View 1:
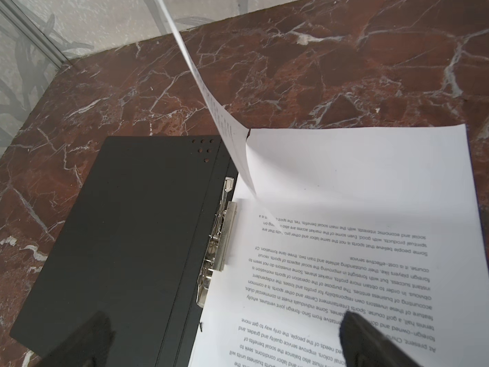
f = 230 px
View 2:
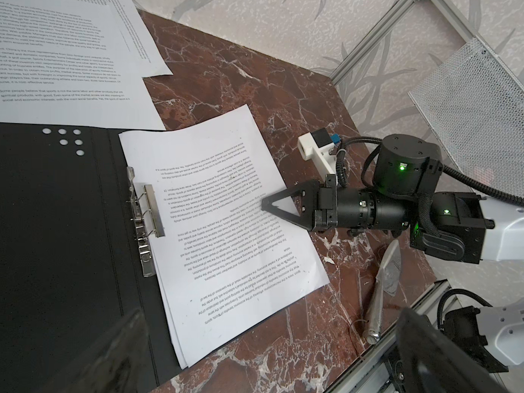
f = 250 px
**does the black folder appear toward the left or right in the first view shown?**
left

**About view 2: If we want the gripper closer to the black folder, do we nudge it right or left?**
left

